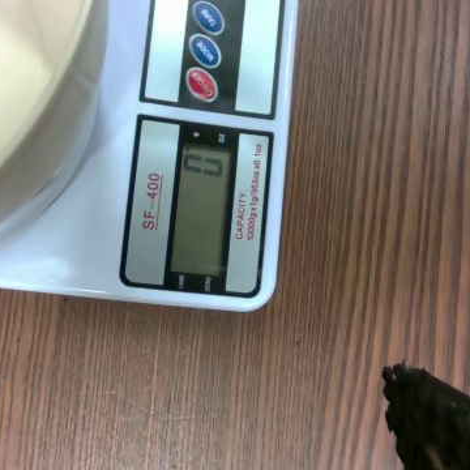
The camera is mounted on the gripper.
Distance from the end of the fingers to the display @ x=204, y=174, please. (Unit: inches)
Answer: About 3.7 inches.
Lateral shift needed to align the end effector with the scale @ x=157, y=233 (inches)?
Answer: Left 0.6 inches.
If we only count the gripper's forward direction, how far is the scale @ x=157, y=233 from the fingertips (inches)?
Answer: About 3.1 inches.
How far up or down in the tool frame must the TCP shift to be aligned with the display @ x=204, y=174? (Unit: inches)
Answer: Up 0.8 inches.
